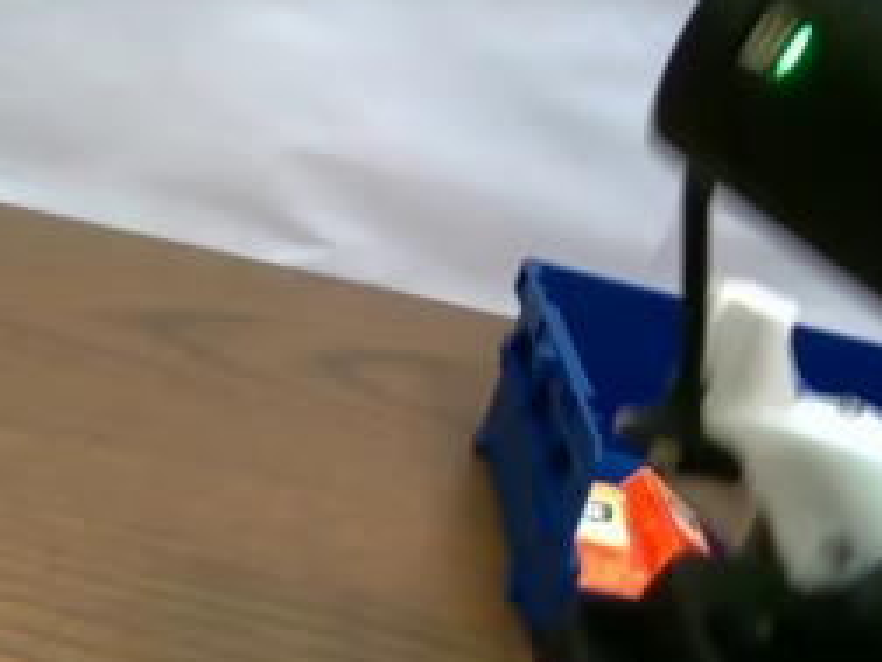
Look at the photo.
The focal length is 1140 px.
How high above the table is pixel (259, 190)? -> 1.6 inches.
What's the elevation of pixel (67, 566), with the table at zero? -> 0.0 inches.
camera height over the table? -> 9.7 inches.
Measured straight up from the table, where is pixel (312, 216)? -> 1.4 inches.
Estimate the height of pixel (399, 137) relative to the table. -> 3.4 inches.
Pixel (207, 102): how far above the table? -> 3.1 inches.
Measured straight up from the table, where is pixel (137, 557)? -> 0.0 inches.
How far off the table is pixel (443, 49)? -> 5.2 inches.
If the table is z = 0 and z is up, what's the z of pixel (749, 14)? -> 9.0 inches.
